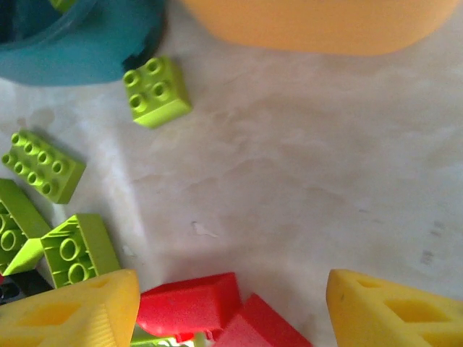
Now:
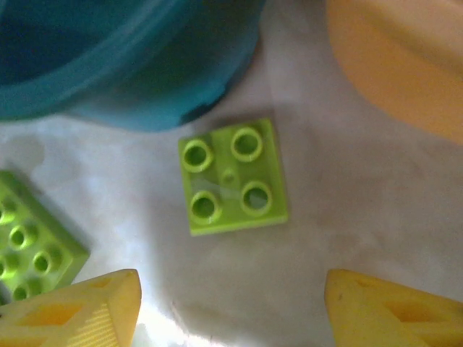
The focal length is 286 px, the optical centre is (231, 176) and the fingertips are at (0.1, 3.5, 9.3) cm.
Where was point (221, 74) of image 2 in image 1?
[138, 29]
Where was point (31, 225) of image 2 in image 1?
[50, 151]
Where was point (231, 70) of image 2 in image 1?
[145, 30]
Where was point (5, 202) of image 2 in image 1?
[34, 143]
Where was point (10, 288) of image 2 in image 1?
[40, 190]
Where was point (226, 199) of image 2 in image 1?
[148, 98]
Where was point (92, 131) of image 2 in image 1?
[80, 95]
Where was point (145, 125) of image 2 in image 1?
[104, 74]
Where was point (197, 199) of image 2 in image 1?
[132, 98]
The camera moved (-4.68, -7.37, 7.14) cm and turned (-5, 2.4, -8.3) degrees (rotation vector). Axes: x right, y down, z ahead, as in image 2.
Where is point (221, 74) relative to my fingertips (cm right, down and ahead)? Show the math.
Match in image 1: (138, 29)
Lens distortion: small
Corrected for the turn = (138, 29) rotated by (5, -2.4, 8.3) degrees = (145, -20)
Disparity in y = -20 − 74 = -94 px
Pixels from centre = -20 − 176 = -196 px
Depth = (focal length × move down − pixels from centre × move ahead) / disparity = (286 × (-7.37) − (-196) × 7.14) / (-94) = (-2107.82 − (-1399.44)) / (-94) = -708.38 / (-94) = 7.5 cm
Right of the camera = (x − centre x) × depth / focal length = (221 − 231) × 7.5 / 286 = -0.3 cm
Down from the camera = (y − centre y) × depth / focal length = (74 − 176) × 7.5 / 286 = -2.7 cm
Offset = (right, down, depth) − fingertips = (-0.3, -2.7, 7.5) − (0.1, 3.5, 9.3) = (-0.4, -6.2, -1.8) cm
Between the fingers? no
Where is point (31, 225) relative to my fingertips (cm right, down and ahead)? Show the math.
Match in image 1: (50, 151)
Lens distortion: small
Corrected for the turn = (50, 151) rotated by (5, -2.4, 8.3) degrees = (37, 97)
Disparity in y = 97 − 225 = -128 px
Pixels from centre = 97 − 176 = -79 px
Depth = (focal length × move down − pixels from centre × move ahead) / disparity = (286 × (-7.37) − (-79) × 7.14) / (-128) = (-2107.82 − (-564.06)) / (-128) = -1543.76 / (-128) = 12.1 cm
Right of the camera = (x − centre x) × depth / focal length = (31 − 231) × 12.1 / 286 = -8.5 cm
Down from the camera = (y − centre y) × depth / focal length = (225 − 176) × 12.1 / 286 = 2.1 cm
Offset = (right, down, depth) − fingertips = (-8.5, 2.1, 12.1) − (0.1, 3.5, 9.3) = (-8.6, -1.4, 2.8) cm
Between the fingers? no
